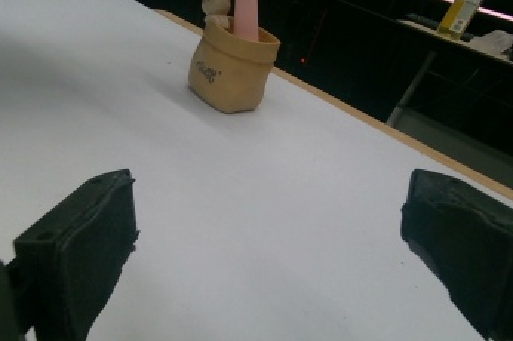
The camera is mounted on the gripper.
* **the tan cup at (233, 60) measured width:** 0.075 metres.
